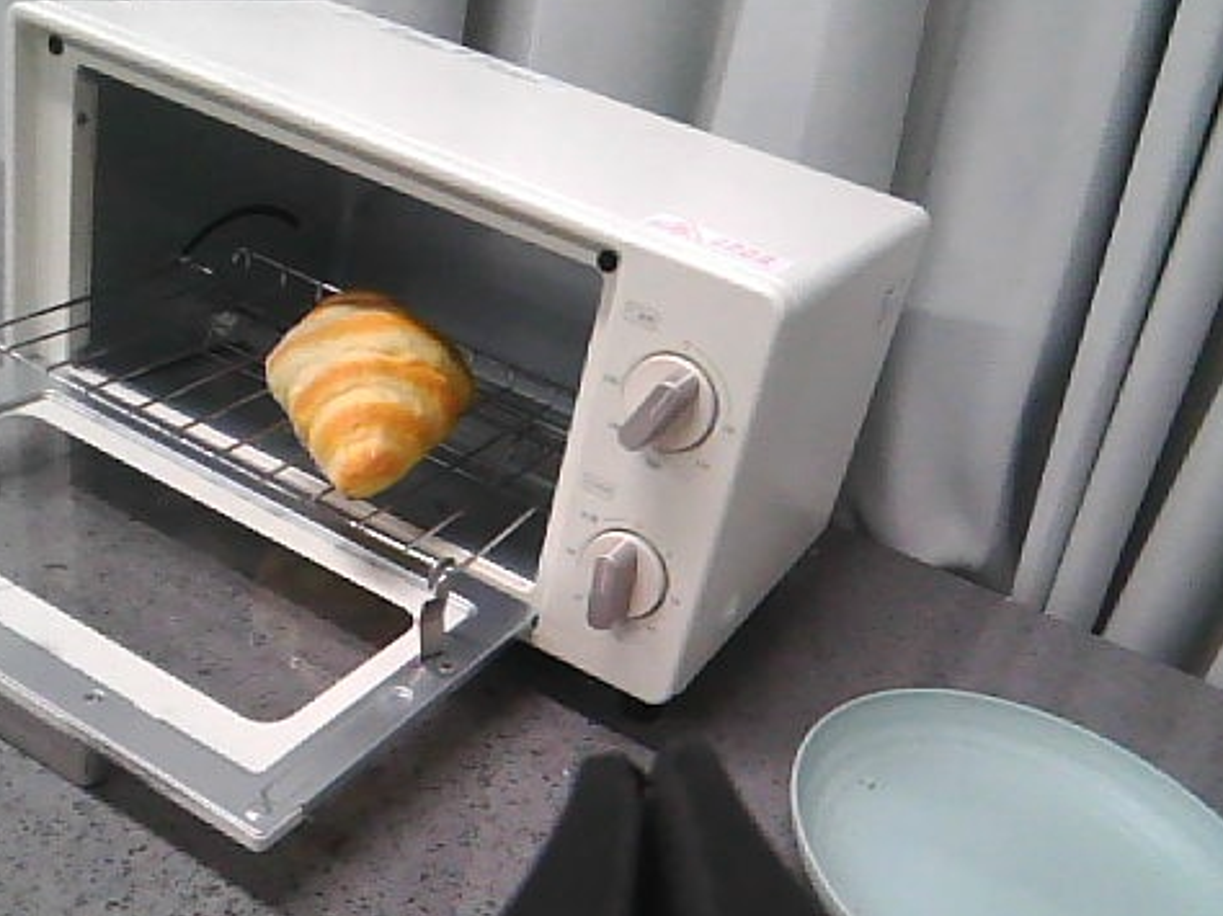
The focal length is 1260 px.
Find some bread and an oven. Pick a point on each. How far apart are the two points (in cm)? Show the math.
Bread: at (367, 383), depth ~ 51.3 cm
Oven: at (91, 537), depth ~ 55.5 cm
Gap across the image ~ 14.4 cm
Depth gap = 55.5 - 51.3 = 4.2 cm
Total distance = sqrt(gap across the image**2 + depth gap**2) = sqrt(14.4**2 + 4.2**2) = 15.0 cm
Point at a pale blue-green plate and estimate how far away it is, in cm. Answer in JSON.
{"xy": [1033, 881], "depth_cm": 50.3}
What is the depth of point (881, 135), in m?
0.698
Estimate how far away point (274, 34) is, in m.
0.595
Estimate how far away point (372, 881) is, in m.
0.427
